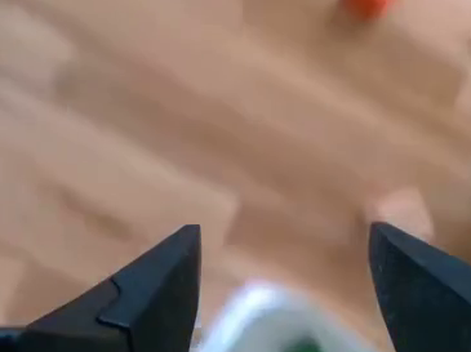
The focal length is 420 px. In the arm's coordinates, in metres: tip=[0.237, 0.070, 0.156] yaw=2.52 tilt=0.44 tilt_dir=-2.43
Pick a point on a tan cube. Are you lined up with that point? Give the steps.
Tan cube: at (401, 209)
Spot straight below the gripper: (237, 212)
Gap right in the image ≈ 0.105 m
Gap up in the image ≈ 0.003 m
Image right, in the arm's axes = (cos(yaw), sin(yaw)) = (cos(2.52), sin(2.52)) = (-0.813, 0.582)
Image up, in the arm's axes = (-sin(yaw), cos(yaw)) = (-0.582, -0.813)
Move = gap right * image right + gap up * image up = 0.105 * (-0.813, 0.582) + 0.003 * (-0.582, -0.813) = (-0.087, 0.059) m
Goal = tip + move = (0.237, 0.070) + (-0.087, 0.059) = (0.150, 0.129) m
Length of the move = sqrt((-0.087)^2 + 0.059^2) = 0.105 m
Lined up (within 0.02 m)? 0.105 >= 0.02, so no
